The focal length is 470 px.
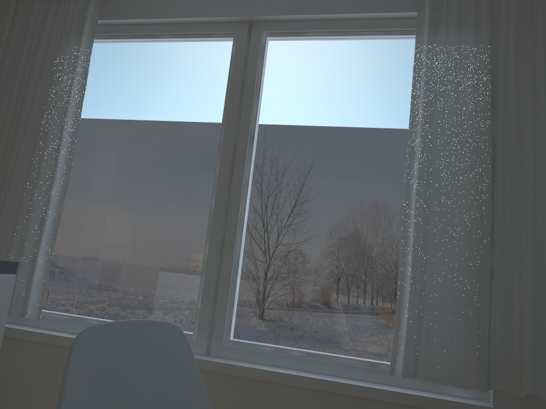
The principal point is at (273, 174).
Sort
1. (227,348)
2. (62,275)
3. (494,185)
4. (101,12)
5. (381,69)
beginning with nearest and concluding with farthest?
(494,185) < (227,348) < (381,69) < (62,275) < (101,12)

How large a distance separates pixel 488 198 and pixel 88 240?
2.20m

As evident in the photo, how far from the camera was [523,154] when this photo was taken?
2.20 m

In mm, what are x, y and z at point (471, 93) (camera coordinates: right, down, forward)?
(966, -394, 2302)

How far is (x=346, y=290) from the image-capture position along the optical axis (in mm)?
2408

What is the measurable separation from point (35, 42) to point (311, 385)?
264 centimetres

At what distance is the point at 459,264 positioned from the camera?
2135 millimetres

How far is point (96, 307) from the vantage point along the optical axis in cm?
270

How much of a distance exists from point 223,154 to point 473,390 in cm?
171

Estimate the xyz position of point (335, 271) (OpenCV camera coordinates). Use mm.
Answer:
(321, 503, 2442)

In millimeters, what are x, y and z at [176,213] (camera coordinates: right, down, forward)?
(-554, 225, 2716)

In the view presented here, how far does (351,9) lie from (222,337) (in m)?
1.92

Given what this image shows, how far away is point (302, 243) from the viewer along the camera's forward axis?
2.51 meters

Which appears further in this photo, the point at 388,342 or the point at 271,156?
the point at 271,156

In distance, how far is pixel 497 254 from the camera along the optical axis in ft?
6.93

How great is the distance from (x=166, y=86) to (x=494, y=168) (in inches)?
75.3

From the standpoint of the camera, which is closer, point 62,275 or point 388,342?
point 388,342

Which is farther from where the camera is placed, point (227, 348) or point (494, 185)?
point (227, 348)

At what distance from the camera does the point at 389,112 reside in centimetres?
256

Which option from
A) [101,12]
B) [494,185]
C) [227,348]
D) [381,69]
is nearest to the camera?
[494,185]

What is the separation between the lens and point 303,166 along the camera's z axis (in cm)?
260

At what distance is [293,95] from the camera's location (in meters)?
2.71

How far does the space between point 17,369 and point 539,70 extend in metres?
3.16
